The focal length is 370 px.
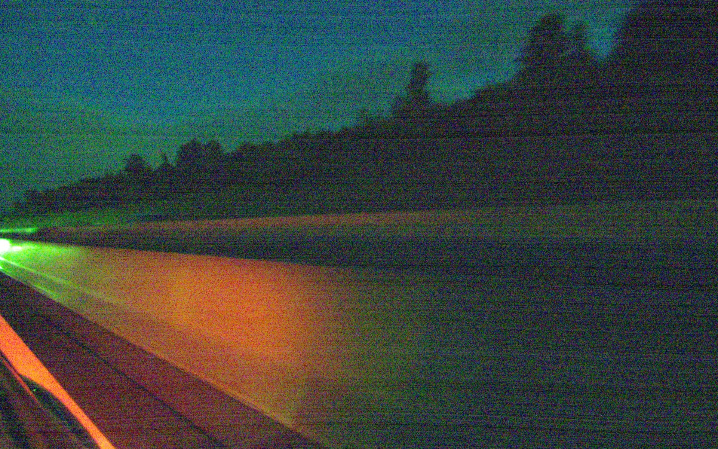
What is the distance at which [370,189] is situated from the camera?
36.2 m

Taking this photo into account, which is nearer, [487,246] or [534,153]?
[487,246]

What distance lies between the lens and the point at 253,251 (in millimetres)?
5641

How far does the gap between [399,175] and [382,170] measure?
13.2 ft

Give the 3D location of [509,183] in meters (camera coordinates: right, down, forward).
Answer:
(11.39, -2.84, 27.20)

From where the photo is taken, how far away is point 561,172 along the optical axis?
25656 mm

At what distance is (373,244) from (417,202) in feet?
85.1

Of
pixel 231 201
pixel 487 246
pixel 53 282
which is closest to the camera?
pixel 487 246

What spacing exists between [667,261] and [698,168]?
2435cm

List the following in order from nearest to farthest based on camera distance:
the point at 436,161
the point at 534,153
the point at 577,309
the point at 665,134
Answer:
the point at 577,309 → the point at 665,134 → the point at 534,153 → the point at 436,161

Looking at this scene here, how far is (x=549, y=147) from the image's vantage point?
2927cm

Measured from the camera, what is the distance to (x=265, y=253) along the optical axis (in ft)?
18.3

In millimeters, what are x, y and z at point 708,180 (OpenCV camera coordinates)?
(18338, -2152, 19268)

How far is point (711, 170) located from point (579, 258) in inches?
948

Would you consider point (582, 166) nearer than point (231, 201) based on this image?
Yes

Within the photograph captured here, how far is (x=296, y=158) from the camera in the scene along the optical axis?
50386 millimetres

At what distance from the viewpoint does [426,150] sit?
38.2 metres

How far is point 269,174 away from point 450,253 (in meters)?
49.2

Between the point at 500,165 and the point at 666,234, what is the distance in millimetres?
28974

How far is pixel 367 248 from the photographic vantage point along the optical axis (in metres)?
4.72

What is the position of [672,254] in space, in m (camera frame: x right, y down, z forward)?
(2.39, 0.23, 2.79)

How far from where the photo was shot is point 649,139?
2444 cm

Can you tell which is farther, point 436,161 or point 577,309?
point 436,161
